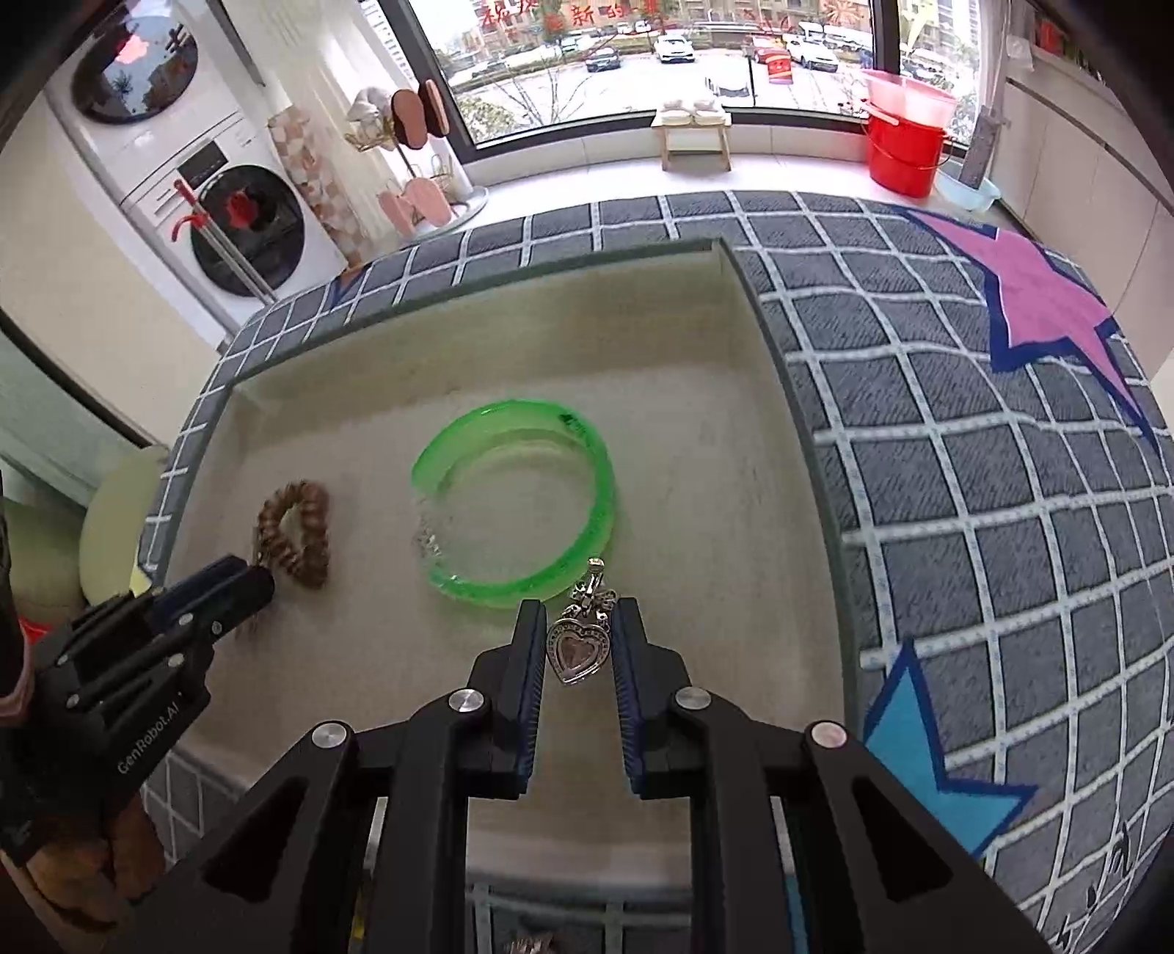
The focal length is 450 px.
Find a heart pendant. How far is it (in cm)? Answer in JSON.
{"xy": [577, 650], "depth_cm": 12.2}
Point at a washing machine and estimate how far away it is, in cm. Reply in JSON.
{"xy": [299, 256], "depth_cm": 121.4}
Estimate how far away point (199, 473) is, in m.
0.193
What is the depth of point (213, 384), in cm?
29.2
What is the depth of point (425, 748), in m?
0.062
